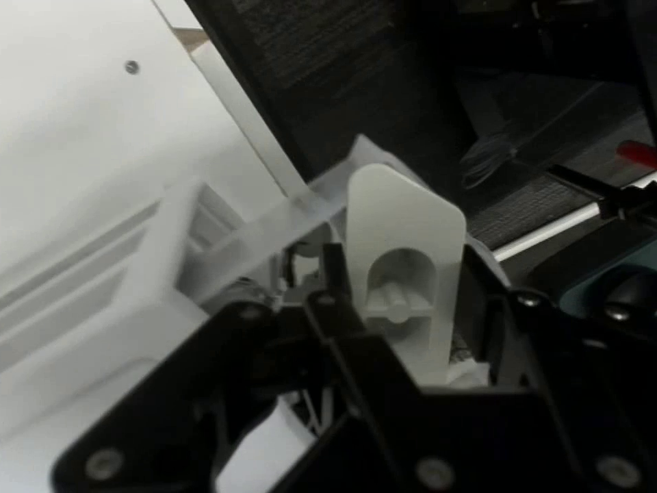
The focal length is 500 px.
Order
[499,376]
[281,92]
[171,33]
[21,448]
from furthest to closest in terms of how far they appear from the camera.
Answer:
[281,92] > [171,33] > [21,448] > [499,376]

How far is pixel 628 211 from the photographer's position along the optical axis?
0.515 meters

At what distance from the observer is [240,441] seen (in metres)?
0.115

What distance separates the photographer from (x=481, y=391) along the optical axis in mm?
98

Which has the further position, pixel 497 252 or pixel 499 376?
pixel 497 252

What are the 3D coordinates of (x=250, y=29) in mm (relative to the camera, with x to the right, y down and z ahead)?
(-159, -443, 1021)

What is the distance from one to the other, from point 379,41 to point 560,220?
0.654 metres

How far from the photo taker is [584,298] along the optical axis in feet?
4.022

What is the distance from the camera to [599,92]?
120.1 centimetres

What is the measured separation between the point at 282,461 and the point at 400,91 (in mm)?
1012

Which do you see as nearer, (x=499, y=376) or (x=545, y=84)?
(x=499, y=376)

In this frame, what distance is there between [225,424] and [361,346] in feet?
0.107

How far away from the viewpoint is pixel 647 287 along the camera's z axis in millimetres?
1212

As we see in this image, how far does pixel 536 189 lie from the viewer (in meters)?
1.277

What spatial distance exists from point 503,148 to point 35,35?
2.255 ft

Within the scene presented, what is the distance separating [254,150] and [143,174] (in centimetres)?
7.5

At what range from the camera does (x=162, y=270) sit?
19.9 cm

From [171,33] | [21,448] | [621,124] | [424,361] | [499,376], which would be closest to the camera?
[499,376]

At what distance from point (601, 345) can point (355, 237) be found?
2.87 inches

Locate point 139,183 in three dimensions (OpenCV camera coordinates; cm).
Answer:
(-12.5, -4.2, 32.9)

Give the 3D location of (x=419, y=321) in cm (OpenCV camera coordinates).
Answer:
(3.0, 2.5, 17.1)

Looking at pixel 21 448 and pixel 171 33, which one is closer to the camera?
pixel 21 448

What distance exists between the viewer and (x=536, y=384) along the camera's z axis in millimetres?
93
